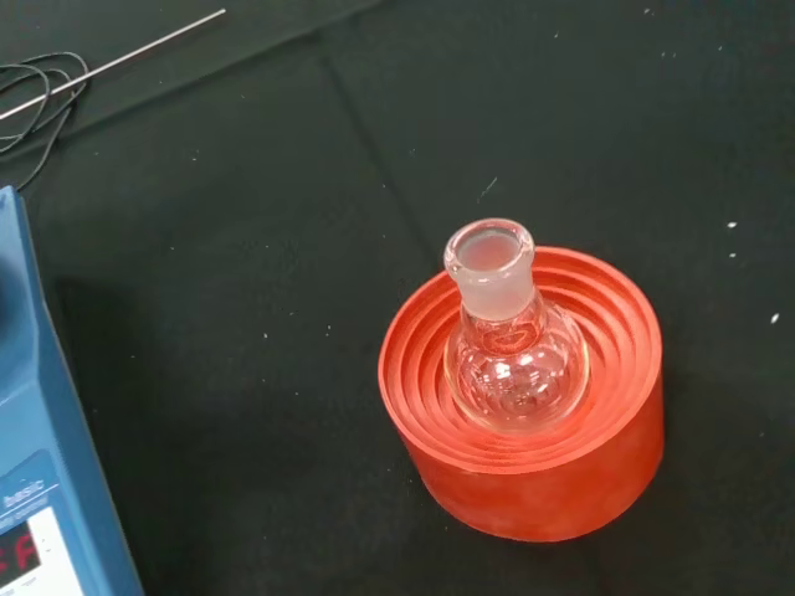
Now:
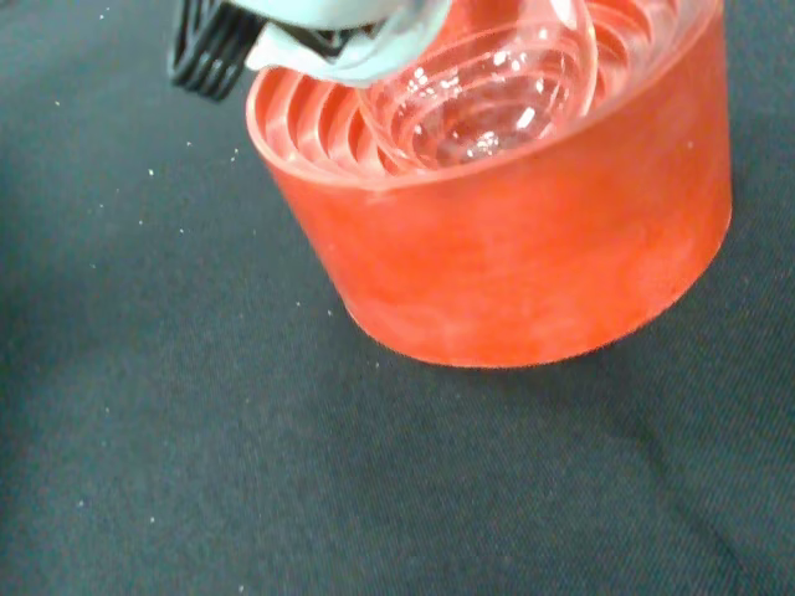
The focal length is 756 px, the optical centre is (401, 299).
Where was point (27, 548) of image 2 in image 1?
out of view
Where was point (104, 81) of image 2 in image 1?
[210, 232]
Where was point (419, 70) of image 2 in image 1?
[482, 359]
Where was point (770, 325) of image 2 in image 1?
[679, 531]
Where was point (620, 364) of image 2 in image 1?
[594, 546]
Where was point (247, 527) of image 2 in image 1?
out of view
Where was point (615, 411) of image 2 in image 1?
[590, 578]
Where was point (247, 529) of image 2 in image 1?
out of view
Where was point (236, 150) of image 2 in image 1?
[329, 325]
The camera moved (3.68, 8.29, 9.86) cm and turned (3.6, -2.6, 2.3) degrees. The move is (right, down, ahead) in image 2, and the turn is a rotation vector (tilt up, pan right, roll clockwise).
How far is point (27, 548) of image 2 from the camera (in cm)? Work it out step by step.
Match in image 1: out of view, so can't triangulate
Depth ≈ 16.3 cm
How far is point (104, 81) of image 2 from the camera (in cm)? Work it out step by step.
Match in image 1: (210, 232)
Lens distortion: small
Corrected for the turn = (210, 232) rotated by (-3.6, 2.6, -2.3) degrees = (245, 287)
Disparity in y = 287 − 81 = 206 px
Pixels from centre = 287 − 299 = -12 px
Depth = (focal length × move down − pixels from centre × move ahead) / disparity = (756 × 8.29 − (-12) × 9.86) / 206 = (6267.24 − (-118.32)) / 206 = 6385.56 / 206 = 31.0 cm
